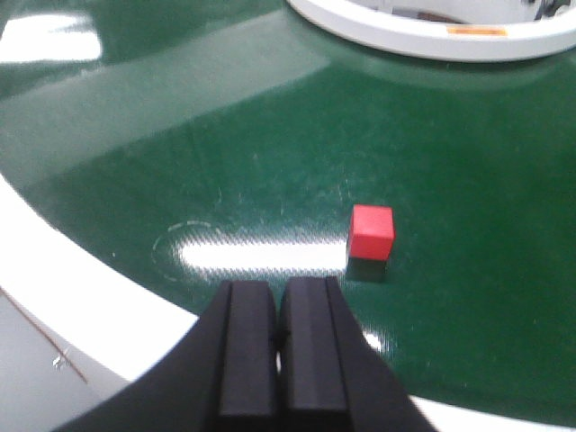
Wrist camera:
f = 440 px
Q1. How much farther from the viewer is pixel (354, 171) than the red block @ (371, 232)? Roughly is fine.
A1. 11 centimeters more distance.

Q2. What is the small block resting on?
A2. It is resting on a shiny dark green surface.

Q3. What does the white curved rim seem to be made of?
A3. It looks like smooth painted metal or plastic.

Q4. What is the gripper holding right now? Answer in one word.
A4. Nothing

